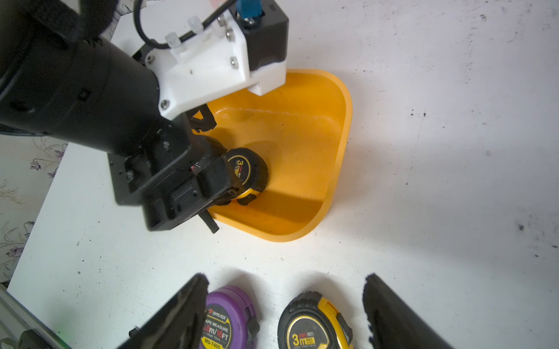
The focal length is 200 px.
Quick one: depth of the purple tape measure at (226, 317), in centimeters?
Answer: 19.9 cm from the camera.
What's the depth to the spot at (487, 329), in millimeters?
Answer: Its depth is about 156 mm.
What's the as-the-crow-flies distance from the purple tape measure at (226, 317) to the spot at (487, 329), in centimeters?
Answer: ~22.5 cm
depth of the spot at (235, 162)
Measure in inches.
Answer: About 9.3 in from the camera.
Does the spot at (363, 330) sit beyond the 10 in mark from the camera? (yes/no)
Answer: No
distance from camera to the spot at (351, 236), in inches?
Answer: 8.2 in from the camera.
